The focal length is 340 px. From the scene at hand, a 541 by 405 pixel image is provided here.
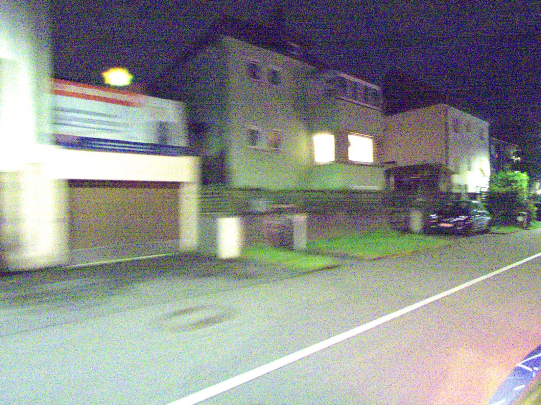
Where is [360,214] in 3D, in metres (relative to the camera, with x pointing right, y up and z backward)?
(3.30, -0.41, -12.40)

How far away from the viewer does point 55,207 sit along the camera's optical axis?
774 cm

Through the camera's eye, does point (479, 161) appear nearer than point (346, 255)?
No

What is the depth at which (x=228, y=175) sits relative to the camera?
520 inches

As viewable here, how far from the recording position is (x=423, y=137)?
75.9 feet

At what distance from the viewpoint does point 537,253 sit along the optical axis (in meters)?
9.54

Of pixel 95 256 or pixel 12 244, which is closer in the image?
pixel 12 244

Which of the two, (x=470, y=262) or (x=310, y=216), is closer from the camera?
(x=470, y=262)

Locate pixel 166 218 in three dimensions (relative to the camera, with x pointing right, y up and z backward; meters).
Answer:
(-3.05, -0.45, -9.77)

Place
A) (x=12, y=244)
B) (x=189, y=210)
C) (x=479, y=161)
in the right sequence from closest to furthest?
(x=12, y=244) < (x=189, y=210) < (x=479, y=161)

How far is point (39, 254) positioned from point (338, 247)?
295 inches

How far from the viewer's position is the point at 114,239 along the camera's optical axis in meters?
8.79

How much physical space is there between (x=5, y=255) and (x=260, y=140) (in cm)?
978

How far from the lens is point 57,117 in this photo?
7884mm

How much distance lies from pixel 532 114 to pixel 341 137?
45.8 metres

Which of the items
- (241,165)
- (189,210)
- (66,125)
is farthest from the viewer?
(241,165)

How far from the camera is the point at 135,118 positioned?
917 cm

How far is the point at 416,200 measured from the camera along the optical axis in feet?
62.4

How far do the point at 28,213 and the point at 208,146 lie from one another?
7.99 meters

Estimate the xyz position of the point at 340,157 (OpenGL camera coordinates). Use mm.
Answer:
(3148, 1928, -15122)

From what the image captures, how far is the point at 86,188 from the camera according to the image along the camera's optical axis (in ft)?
27.4

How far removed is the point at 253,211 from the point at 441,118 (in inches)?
720

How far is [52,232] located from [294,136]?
10.7 metres
